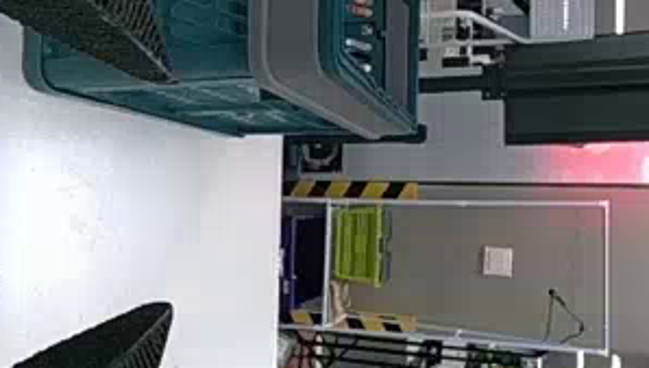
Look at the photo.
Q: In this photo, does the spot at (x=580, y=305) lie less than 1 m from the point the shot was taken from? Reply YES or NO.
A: NO
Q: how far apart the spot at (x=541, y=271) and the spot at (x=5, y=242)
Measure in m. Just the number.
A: 2.09
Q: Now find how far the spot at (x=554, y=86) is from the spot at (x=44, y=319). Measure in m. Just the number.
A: 1.40
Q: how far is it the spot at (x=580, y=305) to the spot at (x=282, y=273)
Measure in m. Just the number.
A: 1.29
